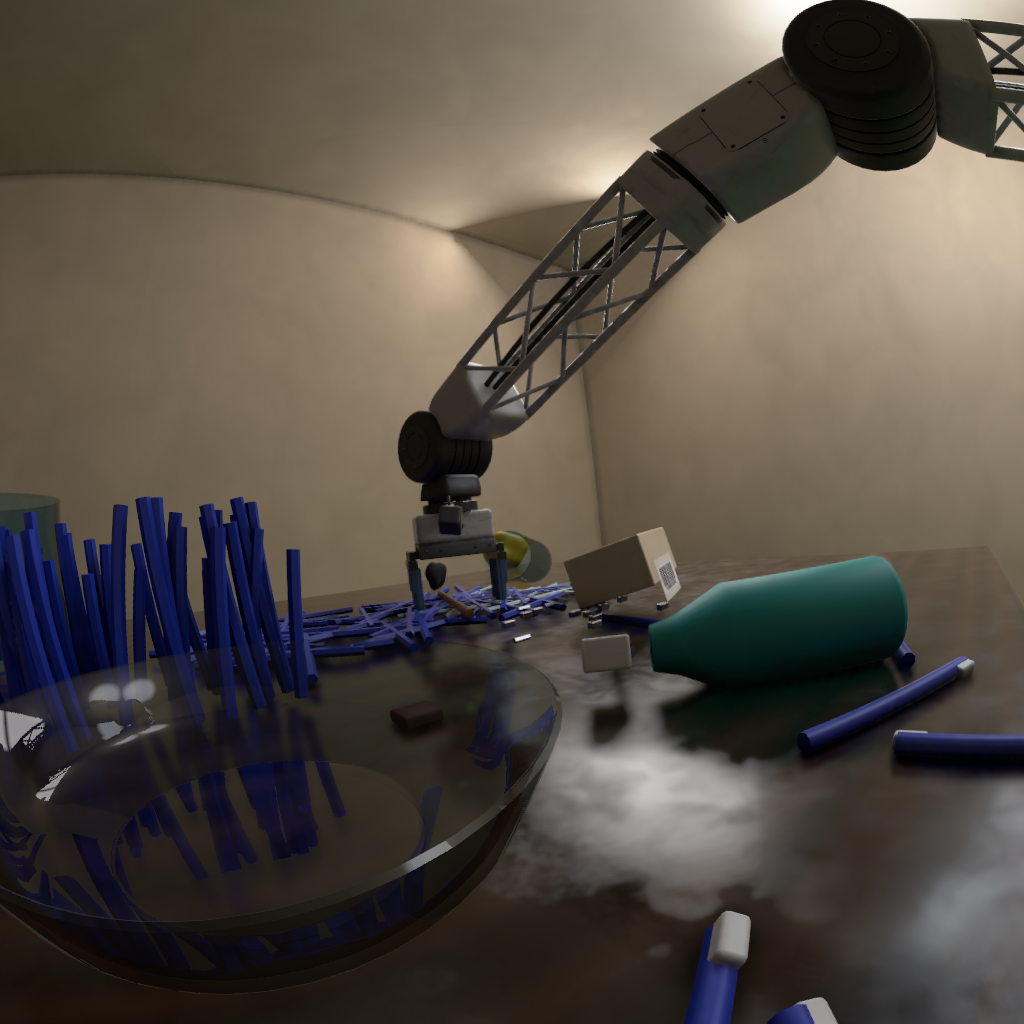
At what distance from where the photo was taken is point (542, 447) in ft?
8.820

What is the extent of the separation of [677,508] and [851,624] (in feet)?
7.890

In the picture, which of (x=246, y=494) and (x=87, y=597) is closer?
(x=87, y=597)

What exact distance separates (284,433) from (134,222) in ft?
3.806

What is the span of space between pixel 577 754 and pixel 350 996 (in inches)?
5.94

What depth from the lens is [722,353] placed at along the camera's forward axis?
2.243m

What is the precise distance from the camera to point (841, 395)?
1804mm

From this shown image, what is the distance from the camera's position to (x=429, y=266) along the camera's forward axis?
2289 mm

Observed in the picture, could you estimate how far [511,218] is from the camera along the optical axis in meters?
2.322

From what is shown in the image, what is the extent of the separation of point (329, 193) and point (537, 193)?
100.9 cm

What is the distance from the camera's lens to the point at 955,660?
18.4 cm

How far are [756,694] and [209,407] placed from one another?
192.8 centimetres

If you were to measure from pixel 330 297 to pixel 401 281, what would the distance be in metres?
0.394

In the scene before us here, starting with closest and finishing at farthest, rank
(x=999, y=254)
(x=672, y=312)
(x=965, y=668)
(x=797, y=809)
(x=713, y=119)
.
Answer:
(x=797, y=809), (x=965, y=668), (x=713, y=119), (x=999, y=254), (x=672, y=312)

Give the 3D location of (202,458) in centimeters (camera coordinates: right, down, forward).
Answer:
(-114.1, -19.7, 157.8)

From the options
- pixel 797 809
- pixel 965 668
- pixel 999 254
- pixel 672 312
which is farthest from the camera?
pixel 672 312

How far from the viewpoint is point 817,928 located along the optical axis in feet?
0.247

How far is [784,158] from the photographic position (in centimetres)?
29.0

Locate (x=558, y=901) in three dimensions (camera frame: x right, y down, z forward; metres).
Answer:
(0.013, 0.111, 0.110)

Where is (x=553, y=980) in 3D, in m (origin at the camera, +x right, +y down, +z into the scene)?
(0.010, 0.110, 0.079)

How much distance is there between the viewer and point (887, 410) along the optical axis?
64.82 inches

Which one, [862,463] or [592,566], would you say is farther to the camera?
[862,463]

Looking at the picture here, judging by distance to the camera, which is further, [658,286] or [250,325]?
[250,325]
